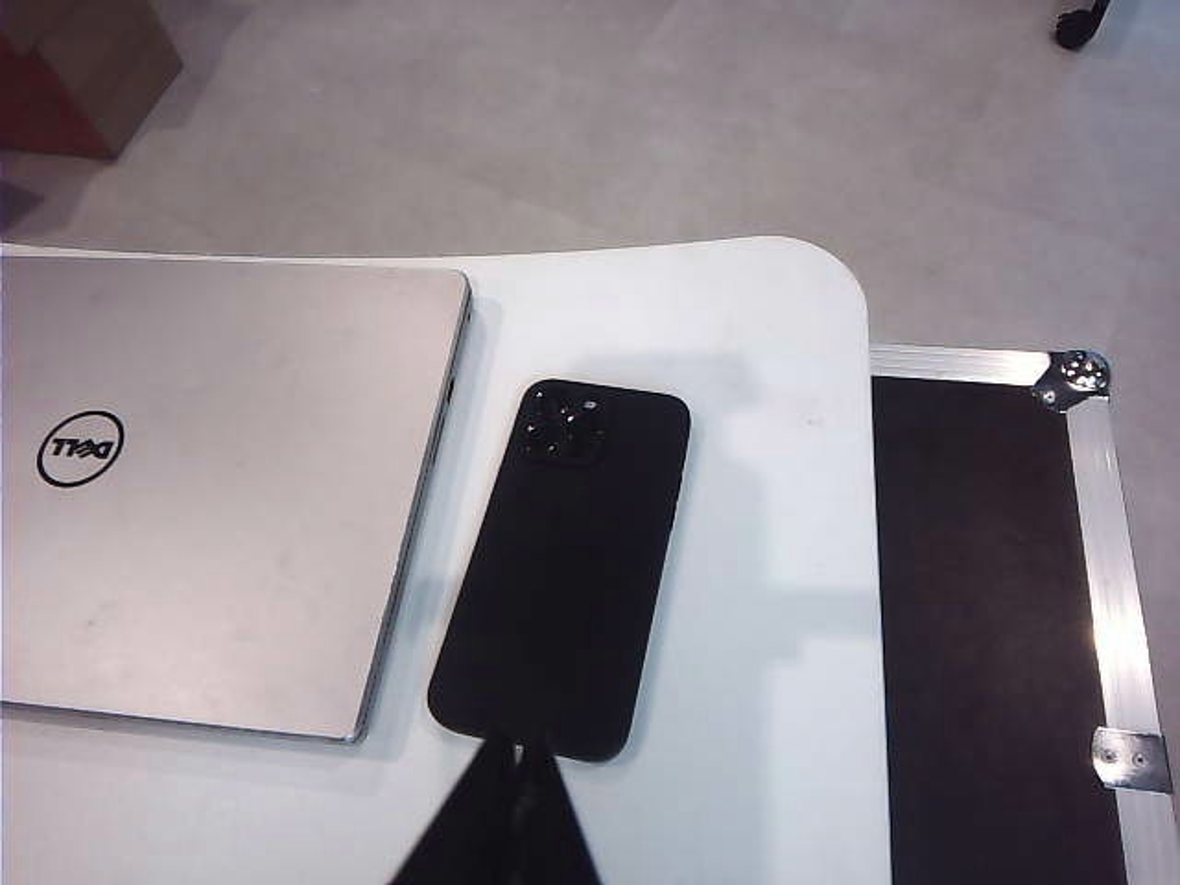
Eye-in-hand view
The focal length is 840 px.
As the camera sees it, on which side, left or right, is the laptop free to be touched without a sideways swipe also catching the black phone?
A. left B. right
A

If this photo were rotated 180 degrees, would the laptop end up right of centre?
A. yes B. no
A

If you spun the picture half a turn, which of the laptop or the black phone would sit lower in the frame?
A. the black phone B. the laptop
B

